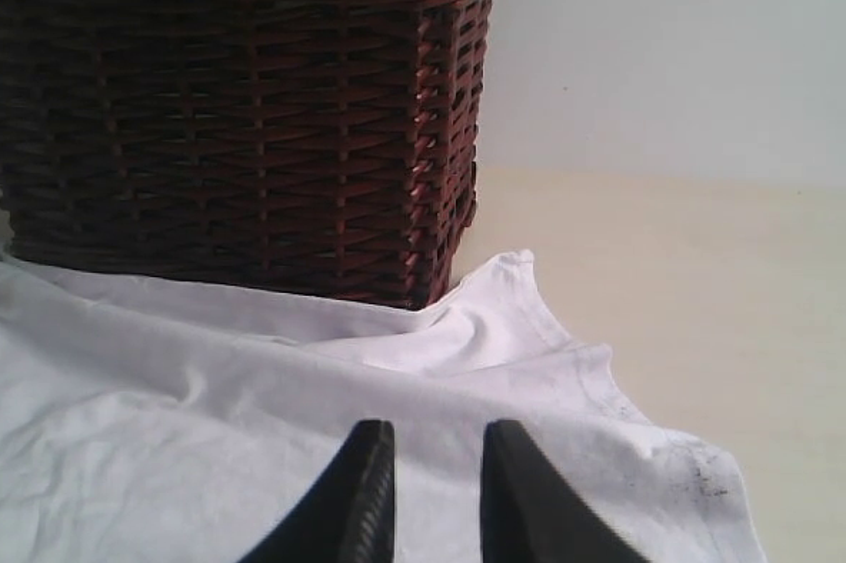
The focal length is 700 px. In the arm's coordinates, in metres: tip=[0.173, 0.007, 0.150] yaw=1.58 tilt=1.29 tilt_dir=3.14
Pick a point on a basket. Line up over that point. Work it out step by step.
Basket: pixel (245, 123)
Spot straight below the gripper: below the picture
Gap right in the picture ≈ -0.093 m
Gap up in the picture ≈ 0.257 m
Picture right, in the arm's axes = (cos(yaw), sin(yaw)) = (cos(1.58), sin(1.58)) = (-0.009, 1.000)
Picture up, in the arm's axes = (-sin(yaw), cos(yaw)) = (-1.000, -0.009)
Move = gap right × picture right + gap up × picture up = -0.093 × (-0.009, 1.000) + 0.257 × (-1.000, -0.009) = (-0.256, -0.095) m
Goal = tip + move = (0.173, 0.007) + (-0.256, -0.095) = (-0.083, -0.088) m
Length of the move = √((-0.256)² + (-0.095)²) = 0.273 m
Lined up already (within 0.02 m)? 0.273 ≥ 0.02, so no
